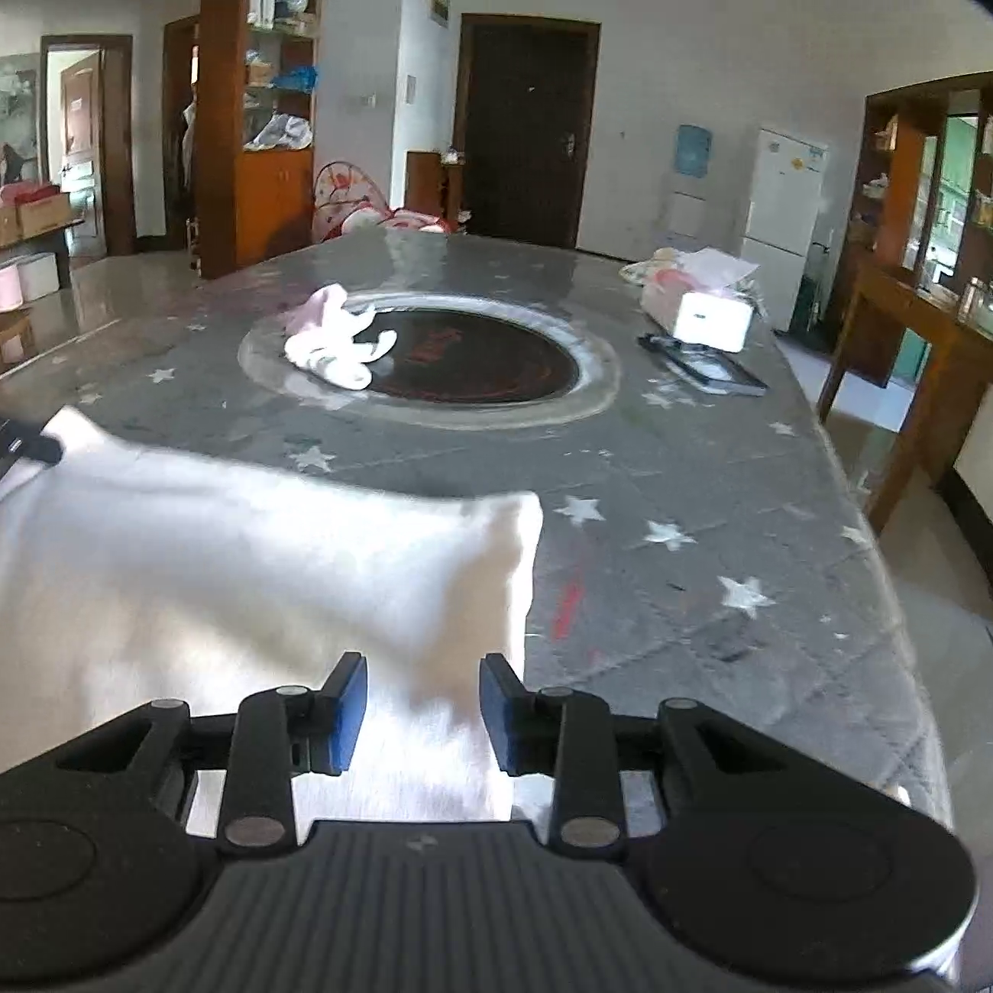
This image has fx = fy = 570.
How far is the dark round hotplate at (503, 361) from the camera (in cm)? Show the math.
Real size ≈ 15.1 cm
Endpoints: (391, 352), (576, 368)
Size in pixels = √((576 − 391)² + (368 − 352)²) = 186 px
Depth = focal length × real size ÷ size in pixels = 570 × 15.1 ÷ 186 = 46.3 cm
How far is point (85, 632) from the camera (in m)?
0.189
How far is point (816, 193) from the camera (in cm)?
250.6
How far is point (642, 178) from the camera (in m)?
3.314
